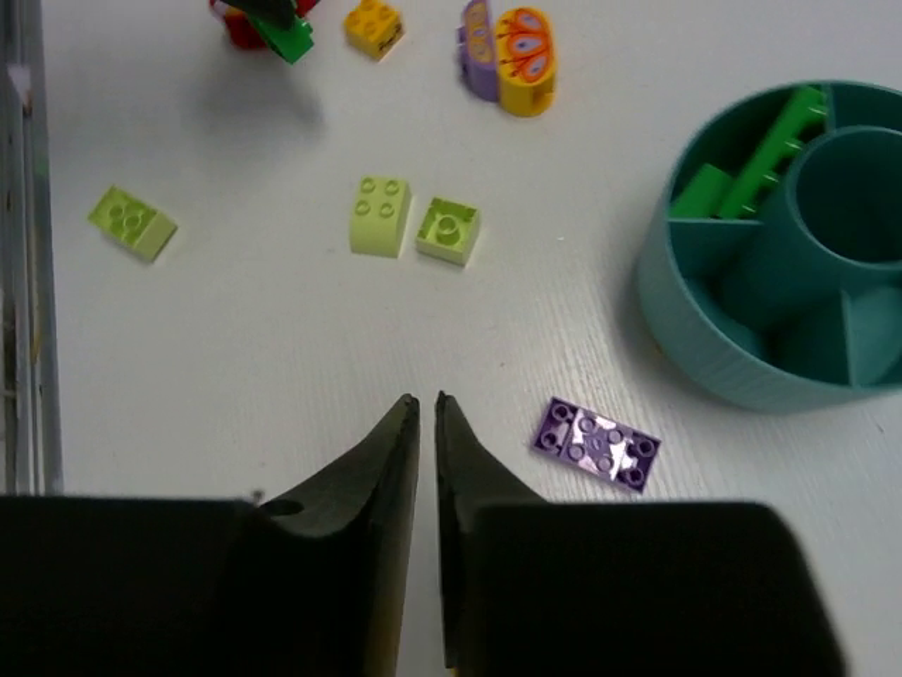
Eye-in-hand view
Operator: Confirm or deny: the lime green studded brick located at x=143, y=229 is wider than 2 inches. True or false?
Robot: False.
Operator: What's the depth to the round teal ribbed plastic bowl, in inches?
Robot: 9.5 inches.
Operator: In the real world, how long is the lime green studded brick located at x=143, y=229, in inches?
Robot: 2.1 inches.
Operator: What is the distance between the round teal ribbed plastic bowl located at x=771, y=257 and the lime green studded brick located at x=143, y=229, measured point to point, in inches?
Robot: 14.9 inches.
